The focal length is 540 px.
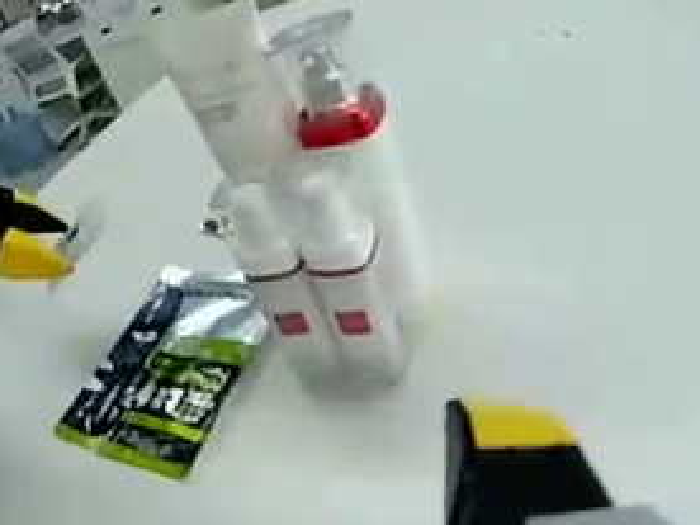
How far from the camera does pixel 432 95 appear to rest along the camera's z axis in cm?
50.4

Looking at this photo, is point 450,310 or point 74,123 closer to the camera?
point 450,310

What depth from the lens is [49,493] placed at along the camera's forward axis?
25.4cm

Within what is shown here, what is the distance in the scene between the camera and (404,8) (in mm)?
766

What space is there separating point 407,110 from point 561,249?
0.25m

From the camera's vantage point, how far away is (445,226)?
35.0 centimetres

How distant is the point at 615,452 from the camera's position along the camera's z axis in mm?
200

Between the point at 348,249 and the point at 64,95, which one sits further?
the point at 64,95

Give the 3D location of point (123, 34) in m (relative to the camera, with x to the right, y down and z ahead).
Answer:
(-1.212, -1.257, 2.535)

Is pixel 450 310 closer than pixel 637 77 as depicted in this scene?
Yes

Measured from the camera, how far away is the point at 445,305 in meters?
0.30

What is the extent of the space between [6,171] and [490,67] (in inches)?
135.92

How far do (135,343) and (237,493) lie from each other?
0.15 meters

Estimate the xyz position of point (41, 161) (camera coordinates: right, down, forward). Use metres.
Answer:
(-1.991, -0.637, 3.004)

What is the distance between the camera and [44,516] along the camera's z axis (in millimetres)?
241

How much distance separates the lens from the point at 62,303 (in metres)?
0.41

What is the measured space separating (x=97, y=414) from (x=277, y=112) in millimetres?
215

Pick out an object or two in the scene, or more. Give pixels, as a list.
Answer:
- desk [658, 158]
